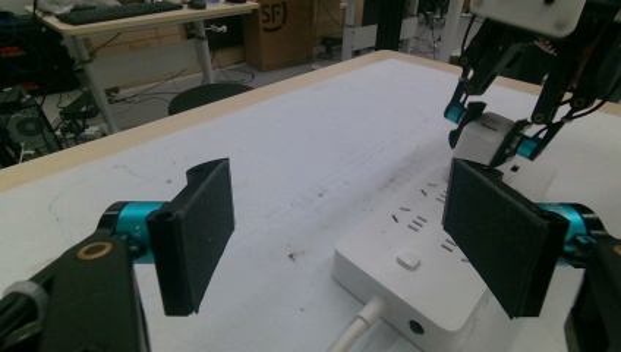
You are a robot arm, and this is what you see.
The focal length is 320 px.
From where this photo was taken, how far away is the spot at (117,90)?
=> 214.2cm.
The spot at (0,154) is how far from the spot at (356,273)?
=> 153.6cm.
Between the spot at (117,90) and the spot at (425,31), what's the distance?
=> 274.0cm.
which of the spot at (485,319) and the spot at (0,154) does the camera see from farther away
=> The spot at (0,154).
